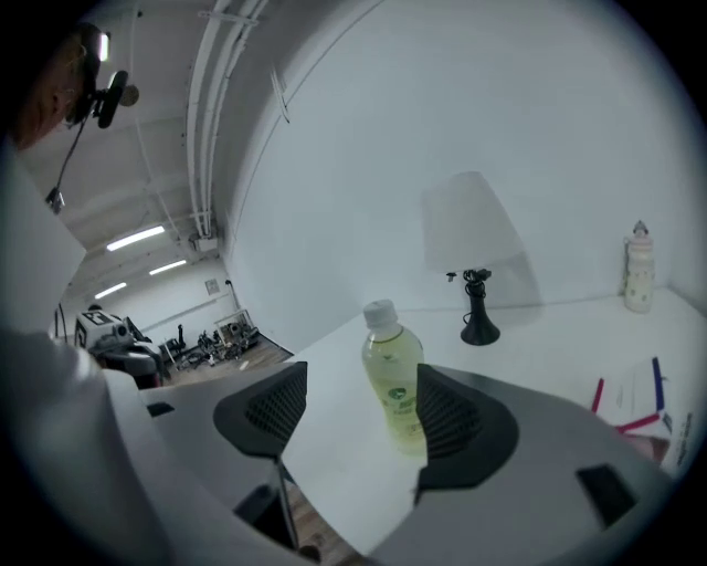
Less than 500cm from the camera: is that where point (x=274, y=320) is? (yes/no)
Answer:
yes
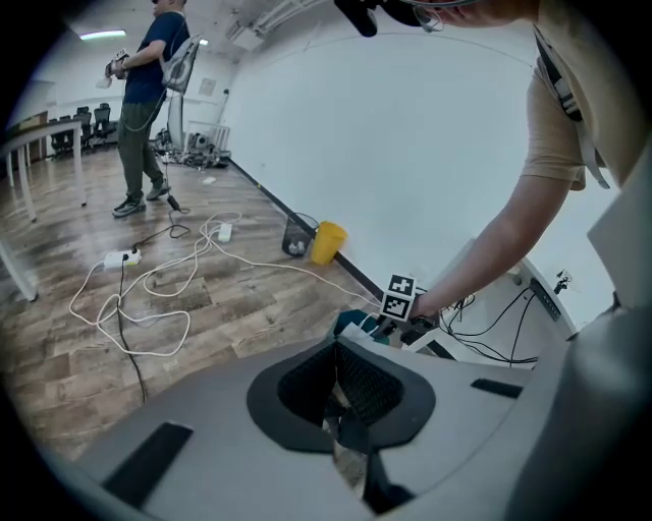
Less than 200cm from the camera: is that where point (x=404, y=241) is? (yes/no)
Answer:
yes
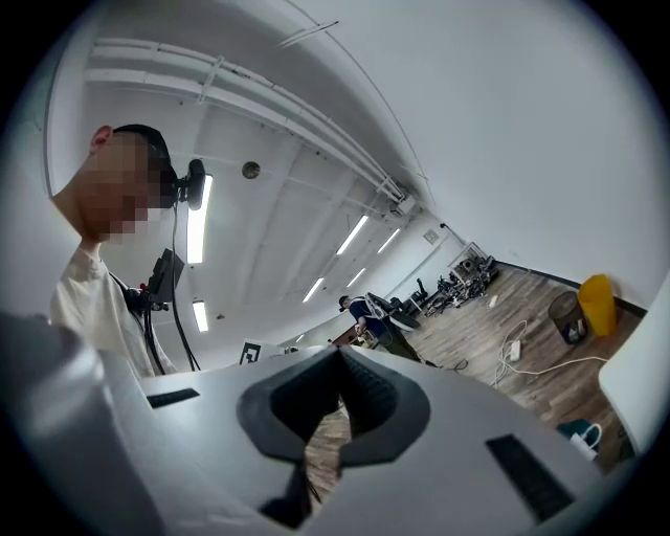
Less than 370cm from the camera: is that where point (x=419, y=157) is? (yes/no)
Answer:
yes
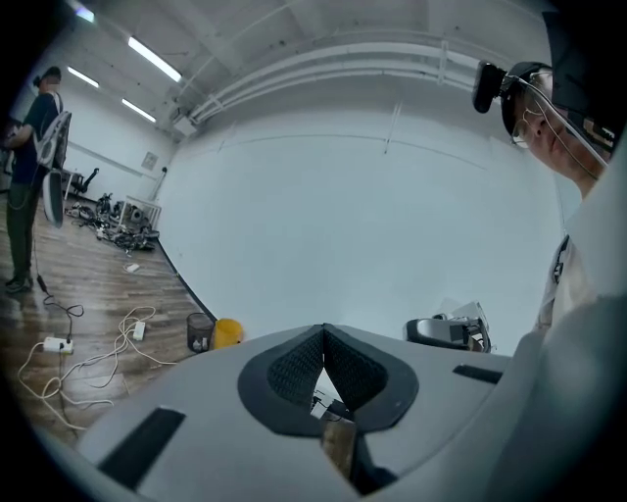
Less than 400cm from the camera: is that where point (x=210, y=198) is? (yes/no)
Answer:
yes
